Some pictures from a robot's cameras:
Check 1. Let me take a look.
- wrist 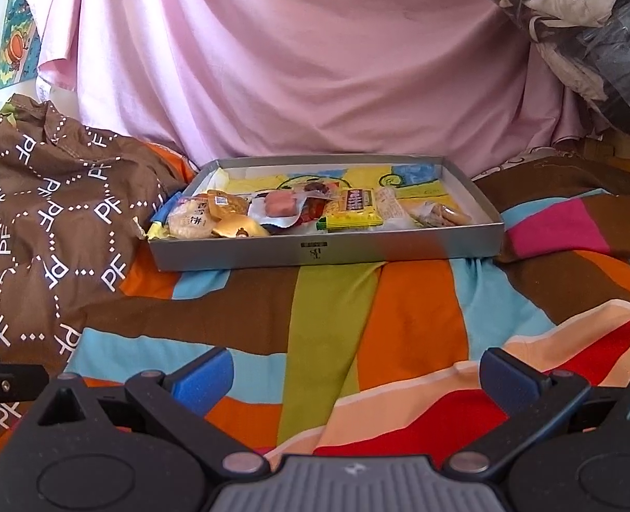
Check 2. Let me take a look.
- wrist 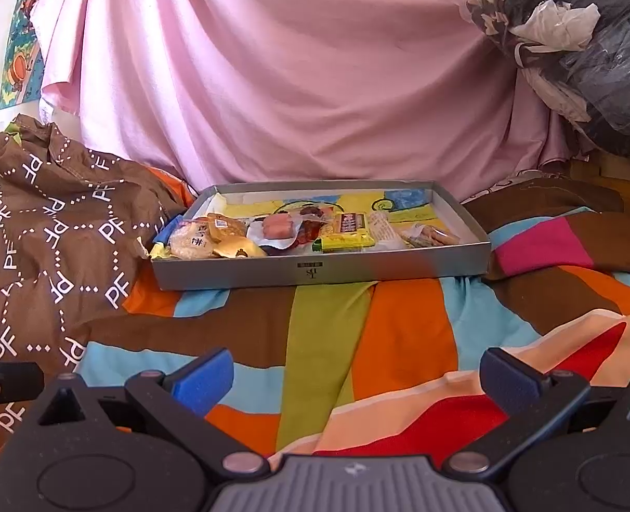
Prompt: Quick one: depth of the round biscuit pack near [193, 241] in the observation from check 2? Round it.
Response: 0.40 m

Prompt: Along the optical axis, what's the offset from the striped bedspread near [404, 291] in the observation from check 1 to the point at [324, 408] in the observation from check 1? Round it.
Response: -0.06 m

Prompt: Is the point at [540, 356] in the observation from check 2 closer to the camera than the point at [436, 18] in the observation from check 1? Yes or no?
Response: yes

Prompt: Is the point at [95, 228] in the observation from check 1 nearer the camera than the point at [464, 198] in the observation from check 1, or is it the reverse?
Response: the point at [95, 228] in the observation from check 1

